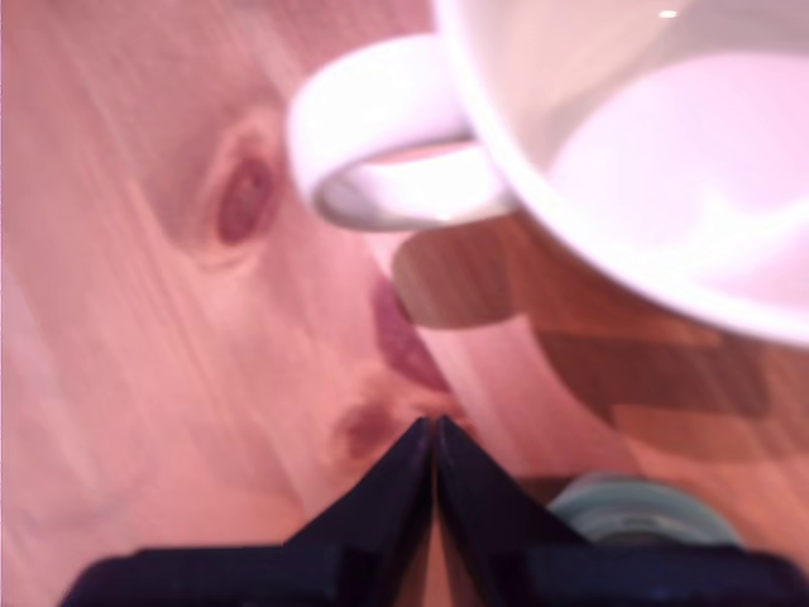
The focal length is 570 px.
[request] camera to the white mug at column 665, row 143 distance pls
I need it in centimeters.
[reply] 12.4 centimetres
